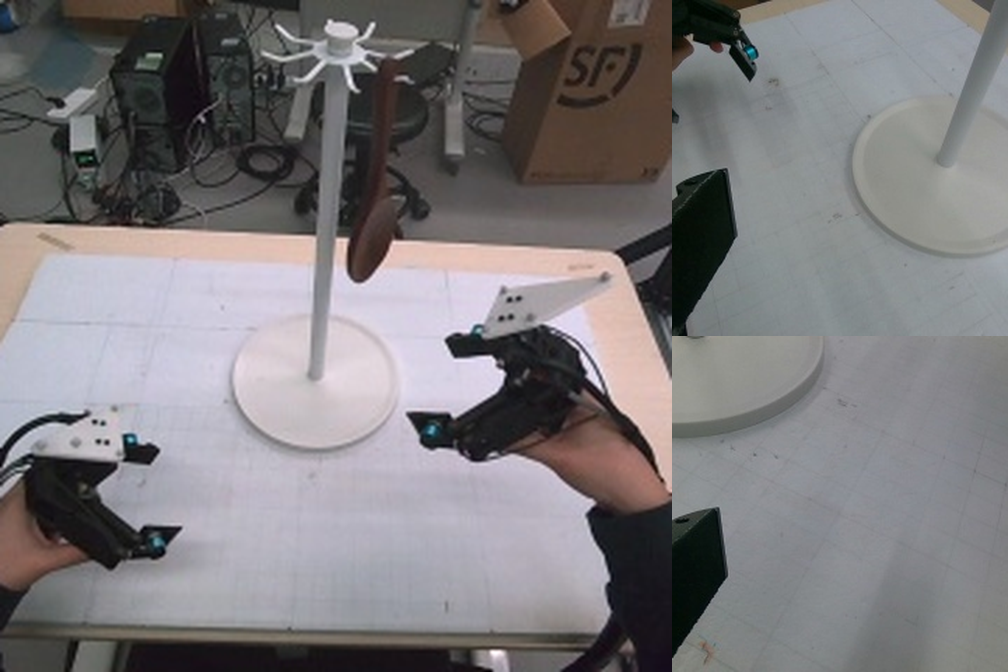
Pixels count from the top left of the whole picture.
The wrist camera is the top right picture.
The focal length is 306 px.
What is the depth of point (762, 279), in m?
0.28
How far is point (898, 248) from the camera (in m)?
0.29
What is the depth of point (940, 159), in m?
0.33
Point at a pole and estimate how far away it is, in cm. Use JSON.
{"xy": [976, 77], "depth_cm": 24.9}
